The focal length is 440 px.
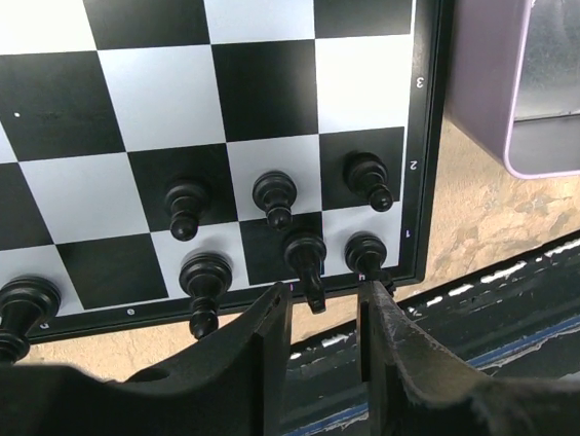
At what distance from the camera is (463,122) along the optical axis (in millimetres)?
153

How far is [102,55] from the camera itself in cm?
13.5

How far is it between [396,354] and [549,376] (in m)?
0.243

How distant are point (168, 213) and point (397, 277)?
10.0 cm

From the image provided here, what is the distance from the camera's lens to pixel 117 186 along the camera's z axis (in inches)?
6.18

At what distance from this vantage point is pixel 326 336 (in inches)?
9.07

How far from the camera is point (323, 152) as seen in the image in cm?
15.8

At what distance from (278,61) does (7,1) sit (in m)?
0.072

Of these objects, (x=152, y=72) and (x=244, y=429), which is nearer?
(x=244, y=429)

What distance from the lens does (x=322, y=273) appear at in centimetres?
18.7

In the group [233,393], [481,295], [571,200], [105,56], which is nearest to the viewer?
[233,393]

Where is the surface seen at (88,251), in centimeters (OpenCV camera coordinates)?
(-7.1, 1.2, 16.9)

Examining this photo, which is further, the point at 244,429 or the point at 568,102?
the point at 568,102

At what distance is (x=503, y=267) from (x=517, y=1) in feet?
0.488

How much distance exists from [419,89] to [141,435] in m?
0.136

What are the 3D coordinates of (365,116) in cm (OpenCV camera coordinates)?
(2.7, -3.6, 15.3)

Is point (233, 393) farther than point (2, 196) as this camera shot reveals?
No

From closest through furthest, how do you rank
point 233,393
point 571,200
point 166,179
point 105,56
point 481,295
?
point 233,393
point 105,56
point 166,179
point 571,200
point 481,295

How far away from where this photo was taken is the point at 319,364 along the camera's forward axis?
0.236 metres

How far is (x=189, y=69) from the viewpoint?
5.49 inches

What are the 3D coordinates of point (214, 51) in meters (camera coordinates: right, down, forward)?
(-0.022, -0.050, 0.137)

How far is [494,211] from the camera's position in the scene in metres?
0.201

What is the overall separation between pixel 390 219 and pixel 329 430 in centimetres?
15.2
